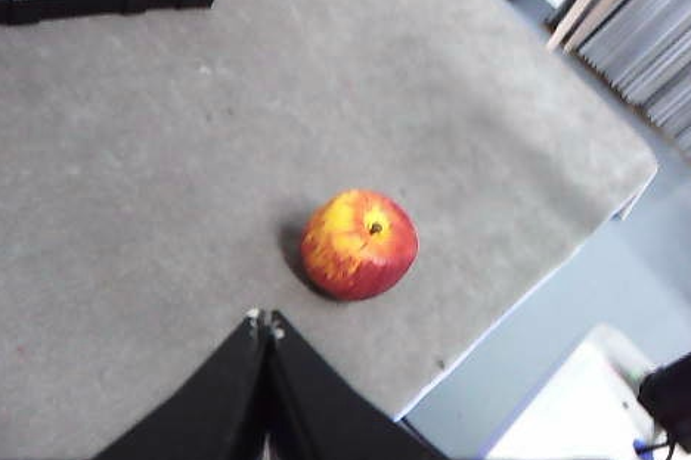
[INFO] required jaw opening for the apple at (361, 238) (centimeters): 7.6
